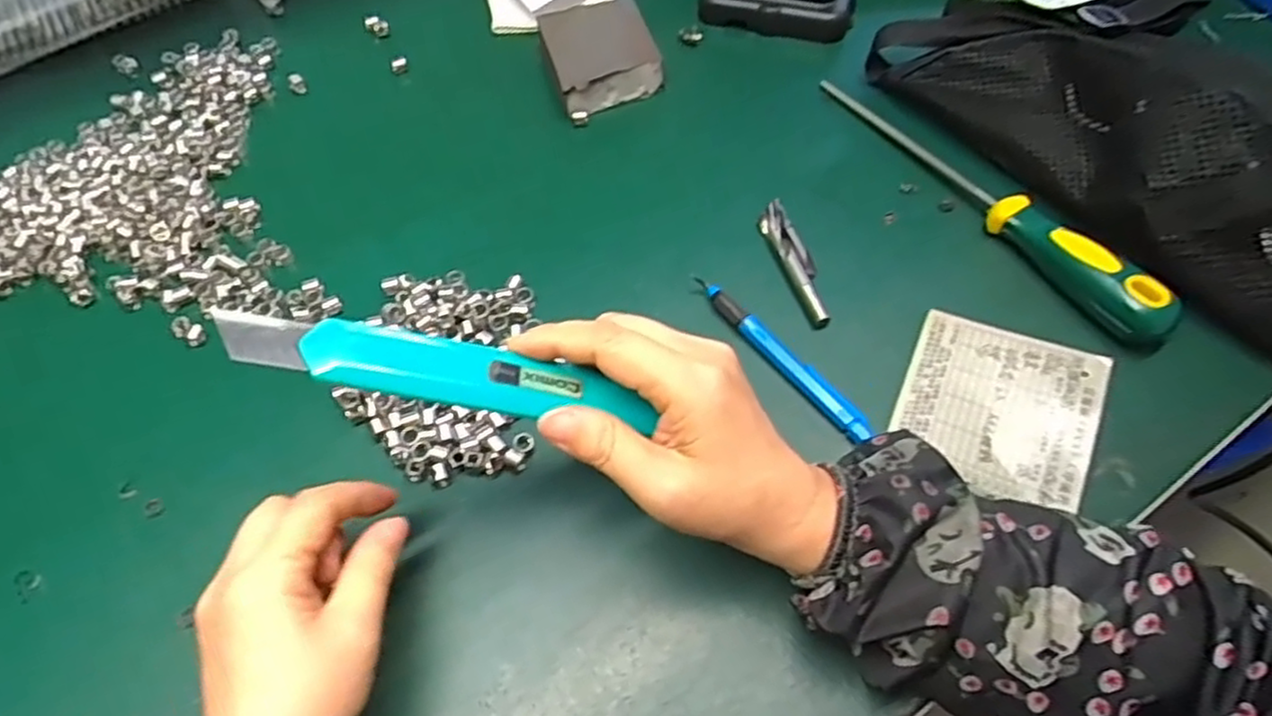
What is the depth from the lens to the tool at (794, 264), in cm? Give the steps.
Edge pixels: (765, 208), (828, 322)
Actual size parallel to the image plane: about 7.3 cm
Size in pixels = sqrt((828 - 765)^2 + (322 - 208)^2) = 130 px
Focal length: about 720 px
Depth = focal length * actual size / size in pixels = 720 * 7.3 / 130 = 40.4 cm
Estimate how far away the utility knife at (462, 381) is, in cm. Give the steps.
Edge pixels: (220, 332), (653, 406)
Actual size parallel to the image plane: about 15.6 cm
Size in pixels = sqrt((653 - 220)^2 + (406 - 332)^2) = 439 px
Depth = focal length * actual size / size in pixels = 720 * 15.6 / 439 = 25.6 cm
